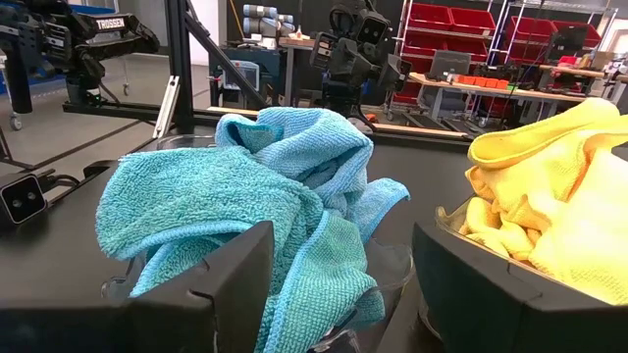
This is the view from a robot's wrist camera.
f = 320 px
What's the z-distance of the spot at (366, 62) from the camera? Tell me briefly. Estimated at 536 mm.
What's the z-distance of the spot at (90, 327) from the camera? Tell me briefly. Estimated at 35 mm.
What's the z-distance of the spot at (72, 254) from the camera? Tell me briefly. Estimated at 314 mm.
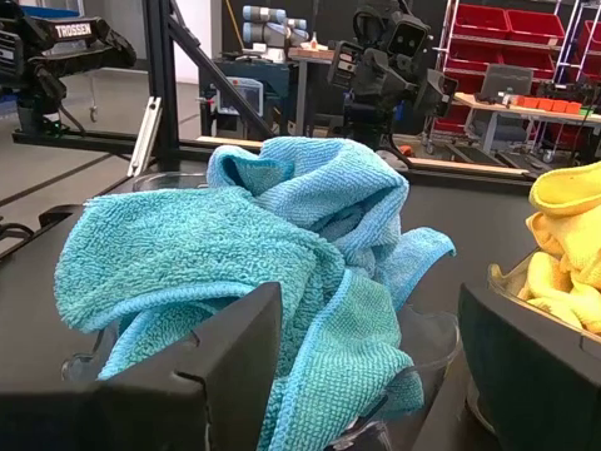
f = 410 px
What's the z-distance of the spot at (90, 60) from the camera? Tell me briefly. Estimated at 809 mm.
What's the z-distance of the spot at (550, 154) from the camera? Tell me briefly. Estimated at 3429 mm.
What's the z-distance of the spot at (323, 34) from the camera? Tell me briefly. Estimated at 3215 mm.
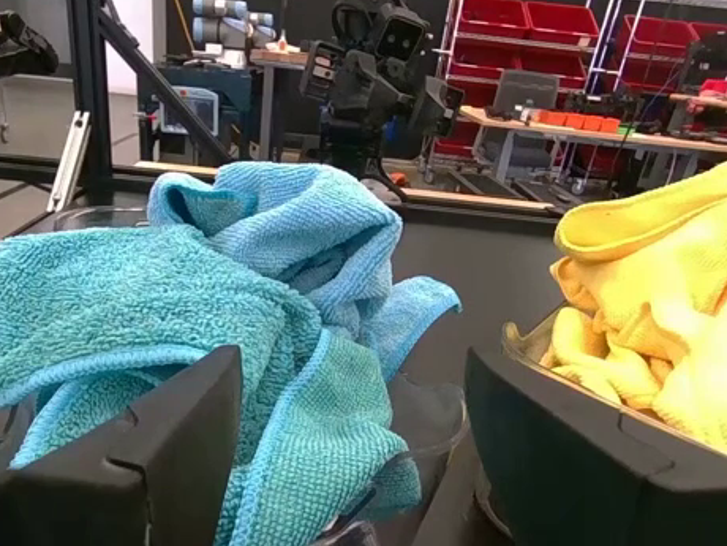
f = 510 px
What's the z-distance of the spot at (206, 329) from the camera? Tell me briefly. Estimated at 175 mm.
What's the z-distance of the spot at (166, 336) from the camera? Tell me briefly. Estimated at 173 mm.
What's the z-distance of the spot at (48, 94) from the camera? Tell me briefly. Estimated at 4280 mm.
